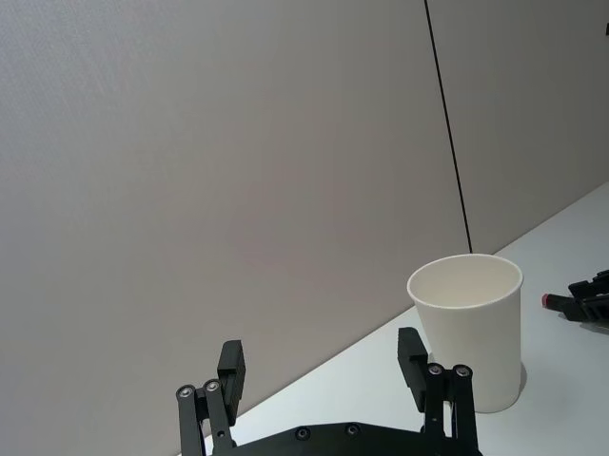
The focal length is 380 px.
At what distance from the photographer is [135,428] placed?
0.337 m

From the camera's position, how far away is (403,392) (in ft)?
1.142

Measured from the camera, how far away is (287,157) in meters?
0.376

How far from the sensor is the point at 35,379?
0.972 feet

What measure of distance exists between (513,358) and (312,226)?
0.215 m

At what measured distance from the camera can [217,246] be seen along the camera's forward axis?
35.3 cm

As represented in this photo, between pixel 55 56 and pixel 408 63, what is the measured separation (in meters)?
0.349

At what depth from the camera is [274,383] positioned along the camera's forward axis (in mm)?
400

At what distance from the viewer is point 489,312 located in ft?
0.843

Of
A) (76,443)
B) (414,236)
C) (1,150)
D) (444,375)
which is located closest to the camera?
(444,375)

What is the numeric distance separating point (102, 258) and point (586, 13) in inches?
29.40

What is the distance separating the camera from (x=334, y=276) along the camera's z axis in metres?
0.419

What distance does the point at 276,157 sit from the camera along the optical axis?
37.1cm

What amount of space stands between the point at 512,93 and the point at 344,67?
0.279m

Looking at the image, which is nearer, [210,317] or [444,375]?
[444,375]

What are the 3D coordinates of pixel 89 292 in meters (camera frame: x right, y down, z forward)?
(-0.179, 0.058, 0.307)

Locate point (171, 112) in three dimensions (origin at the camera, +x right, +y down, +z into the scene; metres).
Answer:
(-0.116, -0.095, 0.321)

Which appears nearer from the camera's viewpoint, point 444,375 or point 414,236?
point 444,375

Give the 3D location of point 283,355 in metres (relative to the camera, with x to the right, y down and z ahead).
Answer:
(-0.025, 0.143, 0.401)

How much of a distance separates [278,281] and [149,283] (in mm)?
124

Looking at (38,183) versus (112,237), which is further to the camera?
(112,237)

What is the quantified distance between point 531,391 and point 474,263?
11.6 cm

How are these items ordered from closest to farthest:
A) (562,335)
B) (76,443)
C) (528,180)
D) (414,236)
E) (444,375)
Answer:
(444,375) < (76,443) < (562,335) < (414,236) < (528,180)
